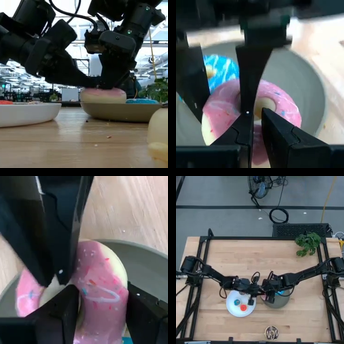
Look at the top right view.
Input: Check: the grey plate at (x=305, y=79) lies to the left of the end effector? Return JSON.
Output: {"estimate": false}
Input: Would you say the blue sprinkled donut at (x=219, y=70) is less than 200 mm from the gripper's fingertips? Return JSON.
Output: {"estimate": true}
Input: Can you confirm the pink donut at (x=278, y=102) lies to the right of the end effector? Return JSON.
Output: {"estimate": true}
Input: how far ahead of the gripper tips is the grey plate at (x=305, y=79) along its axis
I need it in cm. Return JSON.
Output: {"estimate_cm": 8.8}
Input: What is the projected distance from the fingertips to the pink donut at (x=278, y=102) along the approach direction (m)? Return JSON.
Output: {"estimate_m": 0.014}
